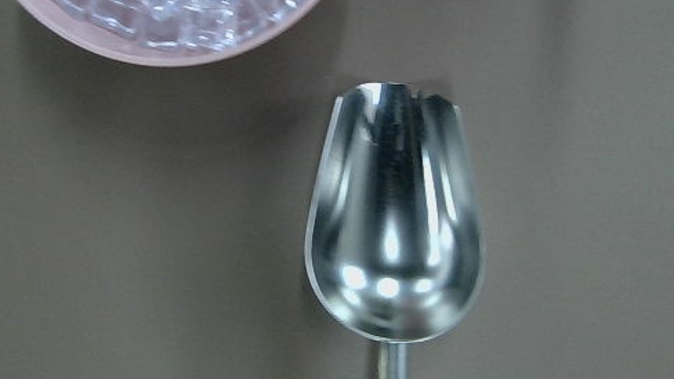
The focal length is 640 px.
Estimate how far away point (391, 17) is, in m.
0.39
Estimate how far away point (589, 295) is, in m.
0.39
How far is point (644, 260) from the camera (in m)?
0.39
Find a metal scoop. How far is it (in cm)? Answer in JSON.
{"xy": [392, 234], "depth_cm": 36.2}
